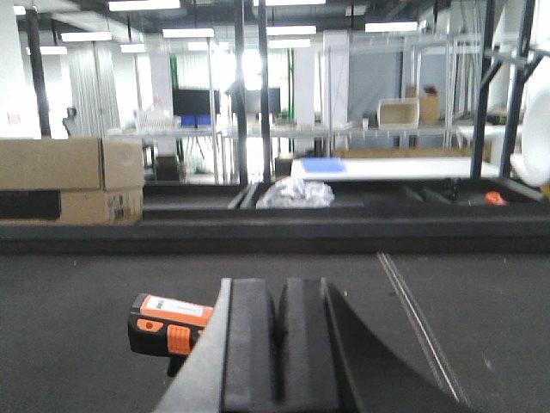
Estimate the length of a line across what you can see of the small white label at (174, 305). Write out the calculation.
Actual span ≈ 5.4 cm
Edge pixels: (147, 301), (202, 310)
Span in the image = √((202 - 147)² + (310 - 301)²) = 56 px
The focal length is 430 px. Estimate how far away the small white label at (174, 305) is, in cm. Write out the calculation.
Depth = focal length · actual span / span in the image = 430 · 5.4 / 56 = 41.5 cm
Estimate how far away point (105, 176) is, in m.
1.069
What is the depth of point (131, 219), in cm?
123.5
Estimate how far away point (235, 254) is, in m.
1.055
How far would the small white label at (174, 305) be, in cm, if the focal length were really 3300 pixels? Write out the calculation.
Depth = focal length · actual span / span in the image = 3300 · 5.4 / 56 = 318.2 cm
